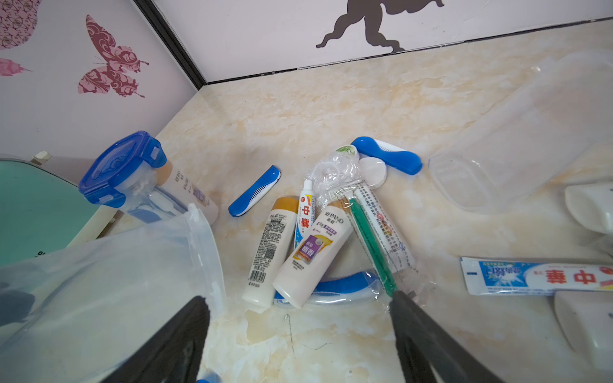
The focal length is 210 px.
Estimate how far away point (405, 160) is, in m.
0.269
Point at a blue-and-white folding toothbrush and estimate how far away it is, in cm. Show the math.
Location: (252, 196)
Edge pixels: (231, 215), (279, 169)
Size in pixels = sqrt((279 - 231)**2 + (215 - 169)**2) = 66 px
Physical size ~ 9.7 cm
Distance = focal length * physical size / size in pixels = 210 * 9.7 / 66 = 30.9 cm
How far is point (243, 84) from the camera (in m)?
0.612
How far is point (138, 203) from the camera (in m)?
0.242
